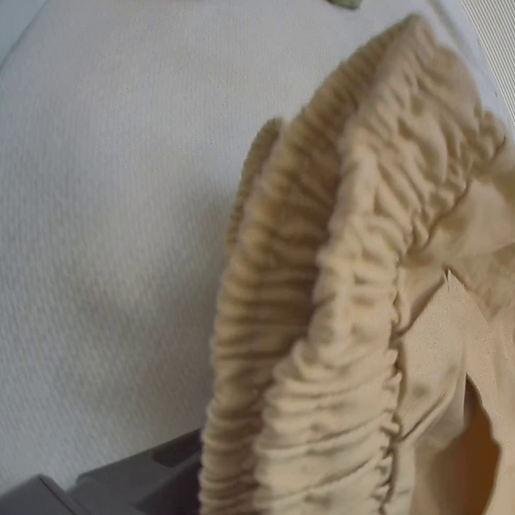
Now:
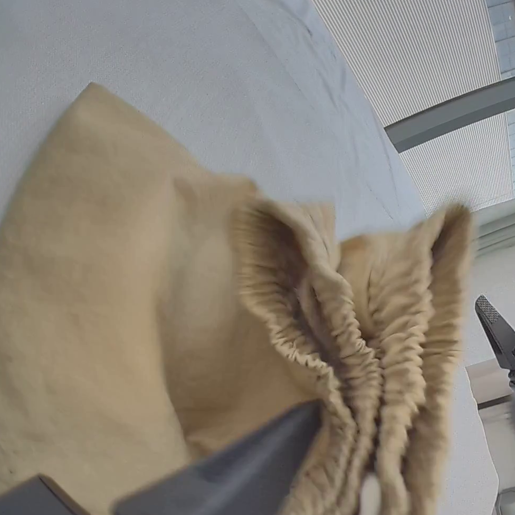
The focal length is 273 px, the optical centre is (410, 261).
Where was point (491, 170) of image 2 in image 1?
out of view
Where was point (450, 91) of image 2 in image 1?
out of view
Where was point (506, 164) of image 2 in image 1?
out of view
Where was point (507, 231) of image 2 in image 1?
out of view
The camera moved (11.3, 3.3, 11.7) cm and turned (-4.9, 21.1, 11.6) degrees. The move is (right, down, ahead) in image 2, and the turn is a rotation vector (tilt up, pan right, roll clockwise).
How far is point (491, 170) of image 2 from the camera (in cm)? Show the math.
In image 1: out of view, so can't triangulate
Depth by eye ≈ 156.1 cm
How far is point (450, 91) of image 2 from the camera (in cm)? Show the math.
In image 1: out of view, so can't triangulate
Depth by eye ≈ 120.4 cm
